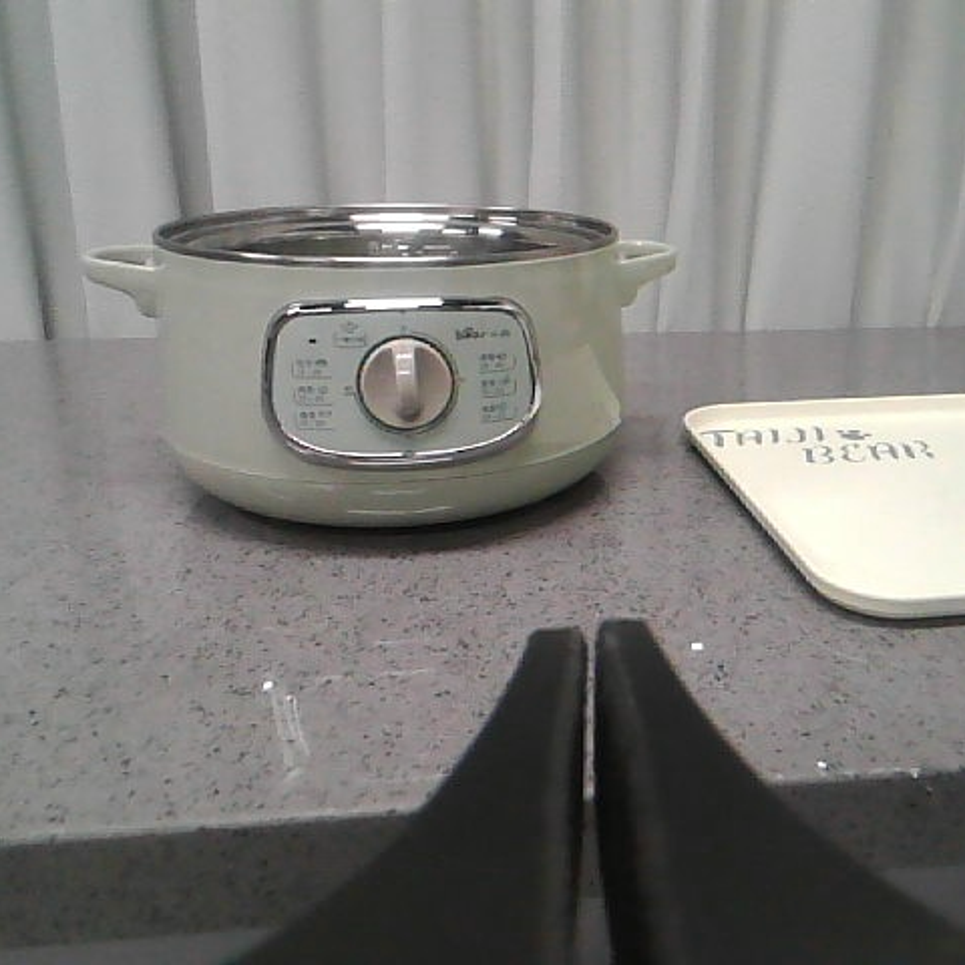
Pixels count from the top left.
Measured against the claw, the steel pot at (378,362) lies left.
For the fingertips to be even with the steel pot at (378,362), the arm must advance 0.302 meters.
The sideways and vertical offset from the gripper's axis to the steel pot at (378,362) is 0.081 meters left and 0.052 meters down.
